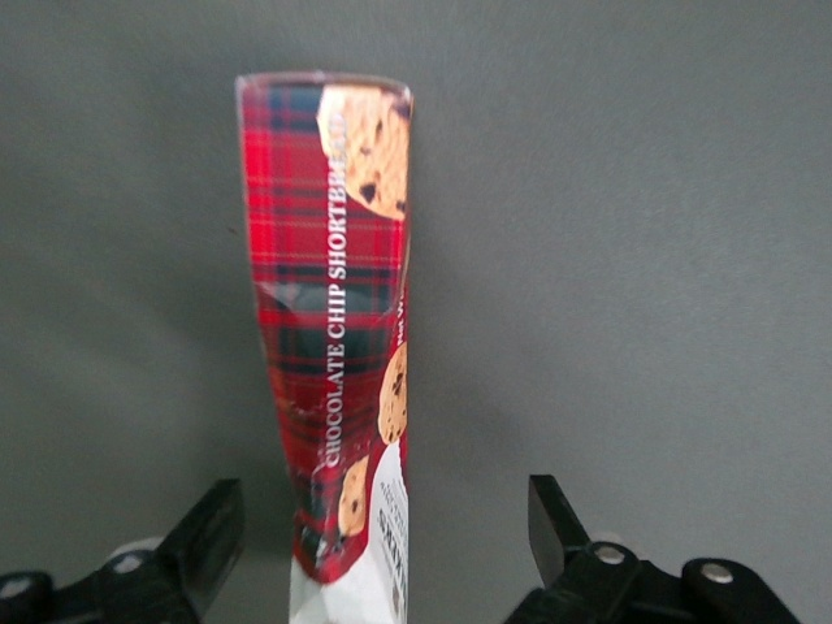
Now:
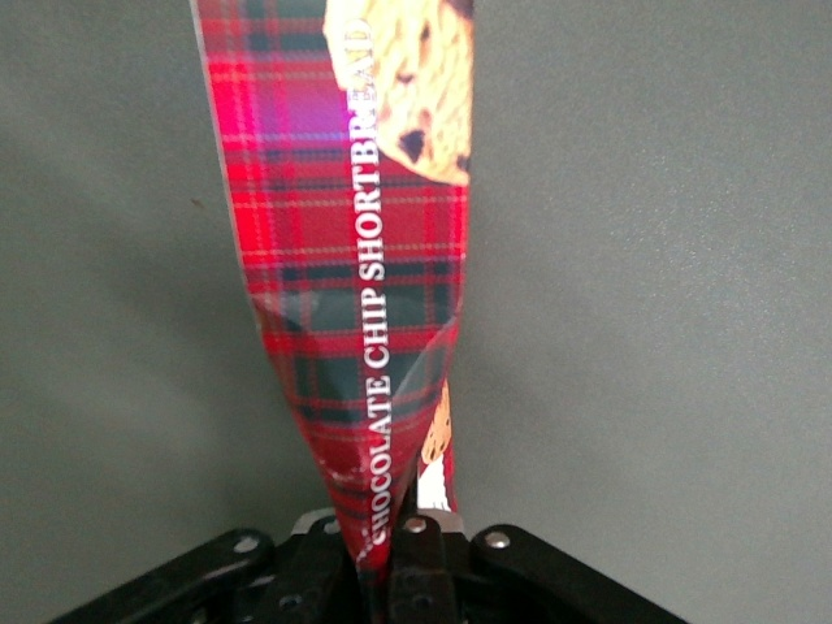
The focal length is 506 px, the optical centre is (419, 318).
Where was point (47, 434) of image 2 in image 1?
[111, 423]
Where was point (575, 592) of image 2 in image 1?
on the gripper
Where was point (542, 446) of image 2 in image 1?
[515, 428]
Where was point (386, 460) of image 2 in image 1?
moved
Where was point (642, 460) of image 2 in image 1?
[600, 439]
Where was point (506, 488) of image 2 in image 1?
[486, 464]
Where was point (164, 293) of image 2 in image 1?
[207, 305]
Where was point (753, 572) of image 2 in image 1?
[706, 539]
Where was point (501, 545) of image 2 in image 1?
on the gripper
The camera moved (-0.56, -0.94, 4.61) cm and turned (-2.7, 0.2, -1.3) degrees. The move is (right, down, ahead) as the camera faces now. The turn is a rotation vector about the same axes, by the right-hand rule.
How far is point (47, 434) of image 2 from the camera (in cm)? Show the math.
In image 1: (111, 423)
Lens distortion: small
With the camera's turn undone = (111, 423) rotated by (2.7, -0.2, 1.3) degrees = (109, 392)
Disparity in x = 109 - 47 = 62 px
Pixels from centre = 109 - 419 = -310 px
Depth = (focal length * move right - pixels from centre * move ahead) / disparity = (506 * (-0.56) - (-310) * 4.61) / 62 = (-283.36 - (-1429.1)) / 62 = 1145.74 / 62 = 18.5 cm
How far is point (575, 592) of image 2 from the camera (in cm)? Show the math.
In image 1: it moves with the camera, so can't triangulate
Depth by eye: about 9.2 cm
